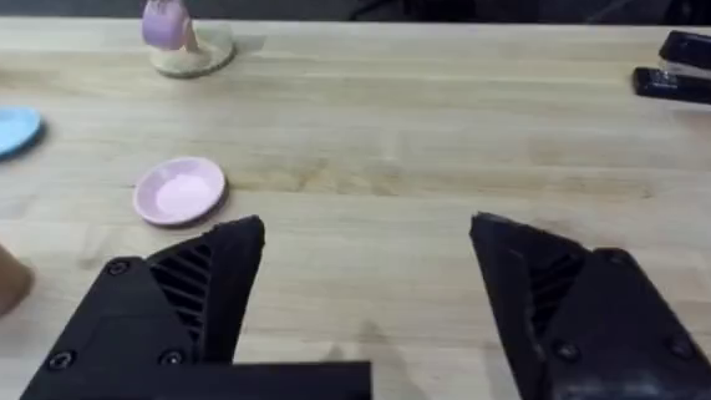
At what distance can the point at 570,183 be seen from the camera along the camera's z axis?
412 millimetres

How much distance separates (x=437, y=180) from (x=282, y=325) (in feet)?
0.625

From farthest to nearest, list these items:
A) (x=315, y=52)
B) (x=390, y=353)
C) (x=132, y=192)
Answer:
(x=315, y=52)
(x=132, y=192)
(x=390, y=353)

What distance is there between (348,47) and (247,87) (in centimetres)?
14.1

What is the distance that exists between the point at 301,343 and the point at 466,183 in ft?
0.668

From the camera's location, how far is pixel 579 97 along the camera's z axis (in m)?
0.493

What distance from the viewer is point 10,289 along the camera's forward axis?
346 mm

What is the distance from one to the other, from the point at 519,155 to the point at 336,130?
18.4cm

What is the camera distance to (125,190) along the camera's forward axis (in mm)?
426

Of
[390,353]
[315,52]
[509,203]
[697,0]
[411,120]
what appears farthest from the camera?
[697,0]

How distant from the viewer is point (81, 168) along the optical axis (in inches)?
17.61

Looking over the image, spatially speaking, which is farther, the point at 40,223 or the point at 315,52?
the point at 315,52

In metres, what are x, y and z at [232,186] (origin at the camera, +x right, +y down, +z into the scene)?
(-0.114, -0.013, 0.425)

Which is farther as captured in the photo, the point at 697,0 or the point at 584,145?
the point at 697,0

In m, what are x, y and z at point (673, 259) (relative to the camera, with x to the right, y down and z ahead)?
(0.251, 0.047, 0.356)

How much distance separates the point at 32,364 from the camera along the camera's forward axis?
323 millimetres

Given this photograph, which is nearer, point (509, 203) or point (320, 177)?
point (509, 203)

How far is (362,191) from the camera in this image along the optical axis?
41.4 centimetres

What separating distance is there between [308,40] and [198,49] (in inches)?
5.40

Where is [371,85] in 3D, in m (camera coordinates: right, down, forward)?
(0.019, -0.132, 0.521)

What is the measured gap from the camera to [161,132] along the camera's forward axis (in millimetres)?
479

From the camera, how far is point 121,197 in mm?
421

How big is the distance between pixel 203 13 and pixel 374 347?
2.595m
